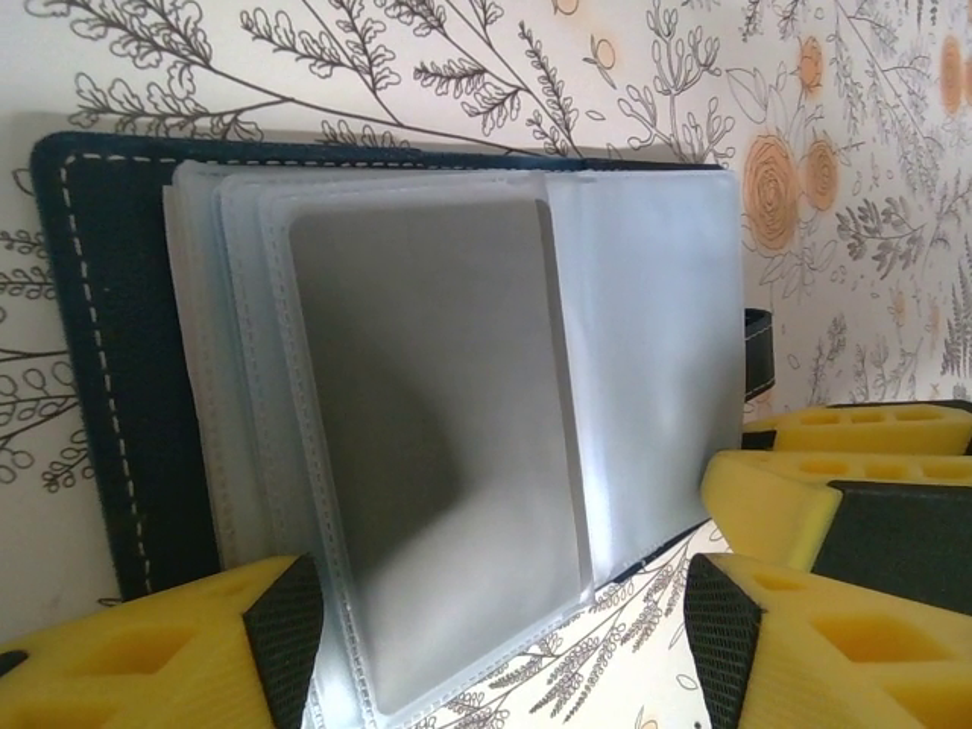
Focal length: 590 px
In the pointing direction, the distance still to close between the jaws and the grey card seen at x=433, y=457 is 1.6 cm.
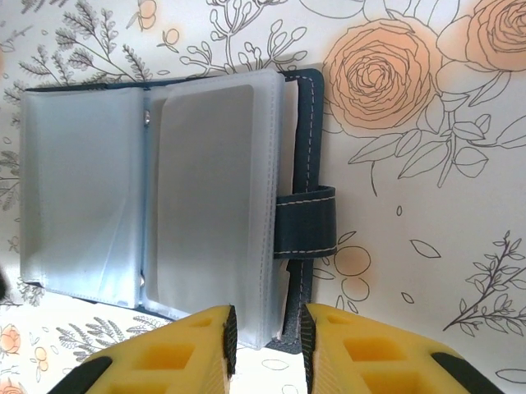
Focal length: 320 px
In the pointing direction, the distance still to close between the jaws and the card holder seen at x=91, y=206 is 5.9 cm.
